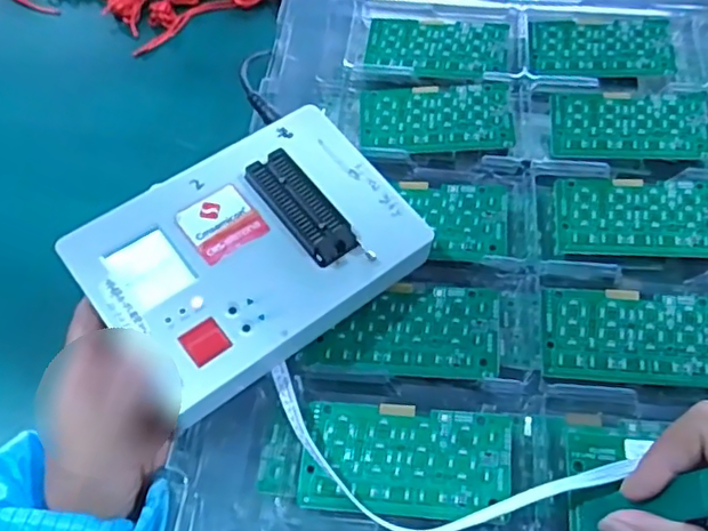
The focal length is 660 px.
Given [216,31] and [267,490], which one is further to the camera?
[216,31]

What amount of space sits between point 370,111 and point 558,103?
11.9 centimetres

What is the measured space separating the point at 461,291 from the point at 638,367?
3.71 inches

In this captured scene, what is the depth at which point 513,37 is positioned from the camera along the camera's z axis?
1.457 ft

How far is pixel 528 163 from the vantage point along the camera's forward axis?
0.391m

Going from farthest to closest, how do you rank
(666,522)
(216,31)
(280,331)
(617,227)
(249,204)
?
(216,31) > (617,227) > (249,204) > (280,331) > (666,522)

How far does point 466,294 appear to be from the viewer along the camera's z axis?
33.6 cm

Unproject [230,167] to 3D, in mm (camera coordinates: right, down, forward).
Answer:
(-62, -50, 338)

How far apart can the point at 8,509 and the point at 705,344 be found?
321mm

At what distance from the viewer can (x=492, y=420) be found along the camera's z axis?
11.74 inches

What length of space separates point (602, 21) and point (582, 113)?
0.289ft

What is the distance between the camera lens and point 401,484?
0.292m

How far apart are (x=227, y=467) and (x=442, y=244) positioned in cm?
15.8

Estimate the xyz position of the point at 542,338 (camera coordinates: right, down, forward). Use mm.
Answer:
(96, 37, 332)

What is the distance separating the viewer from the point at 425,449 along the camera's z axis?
0.297m

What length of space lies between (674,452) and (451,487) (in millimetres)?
96

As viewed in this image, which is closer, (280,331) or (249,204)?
(280,331)

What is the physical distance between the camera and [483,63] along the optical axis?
43.5 cm

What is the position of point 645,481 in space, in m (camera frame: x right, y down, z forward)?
(0.110, 0.081, 0.243)

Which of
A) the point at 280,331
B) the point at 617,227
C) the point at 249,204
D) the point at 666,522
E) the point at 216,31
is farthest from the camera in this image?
the point at 216,31

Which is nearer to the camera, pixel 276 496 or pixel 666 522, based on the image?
pixel 666 522

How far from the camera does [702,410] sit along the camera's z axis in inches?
9.19

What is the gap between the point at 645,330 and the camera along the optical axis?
0.327 meters
